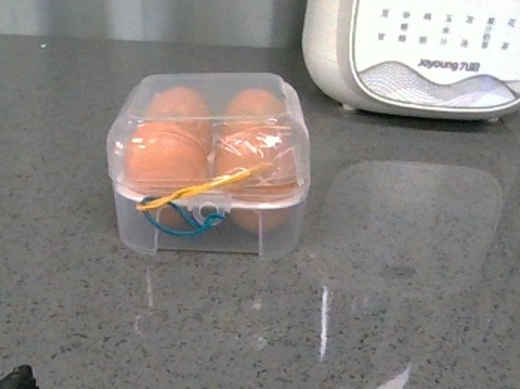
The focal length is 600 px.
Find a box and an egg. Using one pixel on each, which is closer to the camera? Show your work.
Box: pixel (208, 150), depth ≈ 28.1 cm
Egg: pixel (183, 106), depth ≈ 31.4 cm
Comparison: 28.1 < 31.4
Closer to the camera: box
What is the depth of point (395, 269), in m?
0.301
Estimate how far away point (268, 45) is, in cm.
71.1
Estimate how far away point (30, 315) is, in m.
0.254
